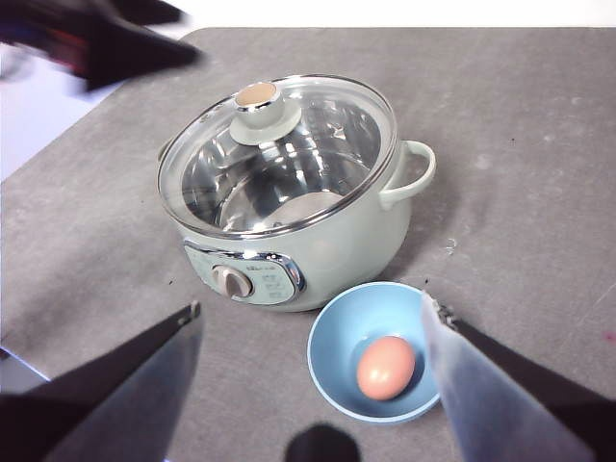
Say the depth of the egg. Report lengths in cm. Digits only. 35.4
What's the minimum gripper opening that fits around the egg (cm)? Digits only. 4.2
